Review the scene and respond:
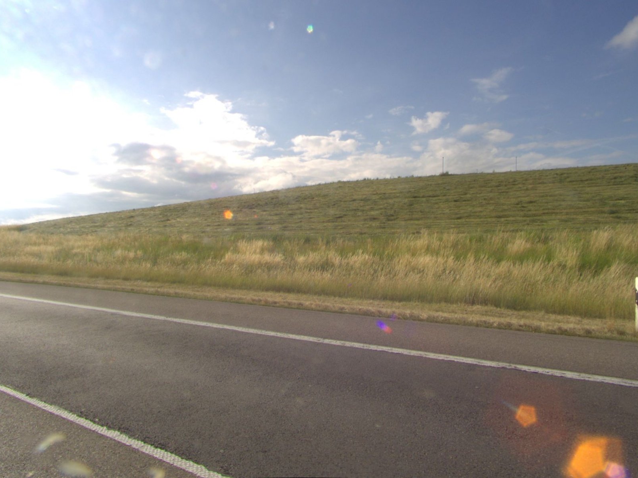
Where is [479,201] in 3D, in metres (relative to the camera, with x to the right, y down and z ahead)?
(16.19, -3.63, 40.52)

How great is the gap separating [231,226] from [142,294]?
31181 millimetres

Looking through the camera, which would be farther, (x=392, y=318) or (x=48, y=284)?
(x=48, y=284)

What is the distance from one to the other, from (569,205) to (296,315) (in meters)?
32.0

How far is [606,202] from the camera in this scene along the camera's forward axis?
32464 mm

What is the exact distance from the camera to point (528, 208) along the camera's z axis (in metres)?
34.0

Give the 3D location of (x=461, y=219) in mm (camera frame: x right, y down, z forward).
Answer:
(11778, -1574, 33181)

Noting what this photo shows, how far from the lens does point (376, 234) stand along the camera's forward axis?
30122 mm

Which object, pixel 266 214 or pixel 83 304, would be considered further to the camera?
pixel 266 214

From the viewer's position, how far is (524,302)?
10.7 m

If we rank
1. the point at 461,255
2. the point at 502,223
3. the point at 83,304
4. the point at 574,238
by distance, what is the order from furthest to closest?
the point at 502,223, the point at 574,238, the point at 461,255, the point at 83,304

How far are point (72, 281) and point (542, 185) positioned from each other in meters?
49.5

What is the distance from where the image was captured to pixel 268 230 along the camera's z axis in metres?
38.2

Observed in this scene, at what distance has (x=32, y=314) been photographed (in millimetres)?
8645

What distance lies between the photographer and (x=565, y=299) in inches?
417

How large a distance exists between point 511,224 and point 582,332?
23703mm

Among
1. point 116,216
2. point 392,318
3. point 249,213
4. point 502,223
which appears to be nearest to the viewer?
point 392,318

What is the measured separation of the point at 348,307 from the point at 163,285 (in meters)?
9.62

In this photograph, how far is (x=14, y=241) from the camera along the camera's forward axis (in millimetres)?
43881

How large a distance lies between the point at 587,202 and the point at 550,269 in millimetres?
23947

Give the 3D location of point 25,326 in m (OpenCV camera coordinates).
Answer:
(-5.63, 1.62, 7.20)

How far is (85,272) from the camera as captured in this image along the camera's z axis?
68.5ft

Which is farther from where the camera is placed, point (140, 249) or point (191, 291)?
point (140, 249)
